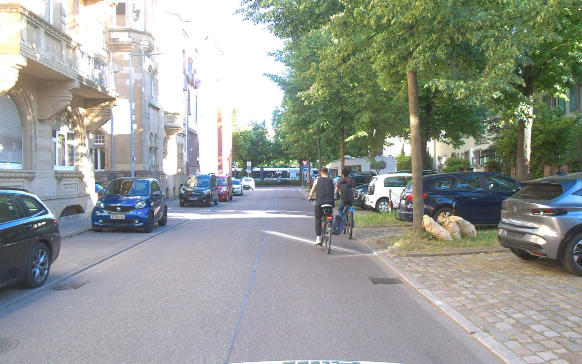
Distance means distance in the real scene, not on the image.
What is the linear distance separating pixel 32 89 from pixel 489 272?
1314cm

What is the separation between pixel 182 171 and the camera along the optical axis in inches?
1463

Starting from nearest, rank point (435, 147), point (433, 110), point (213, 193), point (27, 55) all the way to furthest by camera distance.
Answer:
point (27, 55), point (213, 193), point (433, 110), point (435, 147)

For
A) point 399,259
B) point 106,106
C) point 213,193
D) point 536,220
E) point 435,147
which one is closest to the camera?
point 536,220

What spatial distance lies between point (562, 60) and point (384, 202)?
7496mm

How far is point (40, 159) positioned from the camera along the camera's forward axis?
48.0ft

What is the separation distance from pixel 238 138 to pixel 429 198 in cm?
6219

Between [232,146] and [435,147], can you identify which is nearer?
[435,147]

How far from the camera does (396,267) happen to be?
8.64 meters

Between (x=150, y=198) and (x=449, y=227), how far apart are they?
8541mm

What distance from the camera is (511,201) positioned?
8.09 m

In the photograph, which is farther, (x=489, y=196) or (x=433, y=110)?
(x=433, y=110)

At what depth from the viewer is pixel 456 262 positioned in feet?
28.3

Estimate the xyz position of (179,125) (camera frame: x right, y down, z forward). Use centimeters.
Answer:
(-741, -326, 3130)

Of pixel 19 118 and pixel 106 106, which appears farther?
pixel 106 106

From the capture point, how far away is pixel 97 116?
18135mm

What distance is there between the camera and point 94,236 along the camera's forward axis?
43.9 feet

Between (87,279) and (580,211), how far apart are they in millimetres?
7647

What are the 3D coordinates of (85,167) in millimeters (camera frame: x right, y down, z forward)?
(-7719, -399, 18008)

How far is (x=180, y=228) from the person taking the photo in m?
15.2

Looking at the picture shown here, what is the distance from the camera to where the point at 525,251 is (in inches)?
308

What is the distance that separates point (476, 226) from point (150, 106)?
1978cm

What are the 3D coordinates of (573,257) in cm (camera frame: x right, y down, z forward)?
(397, 106, 700)
